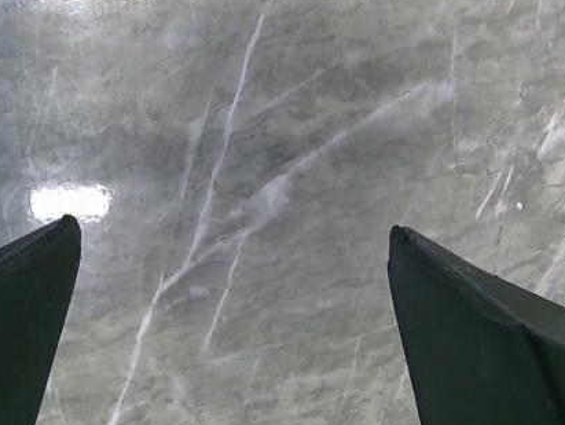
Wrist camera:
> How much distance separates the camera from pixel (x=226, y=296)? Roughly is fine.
about 249 mm
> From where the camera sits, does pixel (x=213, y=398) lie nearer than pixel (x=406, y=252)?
no
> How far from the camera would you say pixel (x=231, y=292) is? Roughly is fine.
about 249 mm
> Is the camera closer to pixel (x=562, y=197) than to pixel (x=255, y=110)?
no
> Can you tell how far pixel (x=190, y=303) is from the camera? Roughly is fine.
about 246 mm
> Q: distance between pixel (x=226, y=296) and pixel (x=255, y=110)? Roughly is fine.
about 86 mm
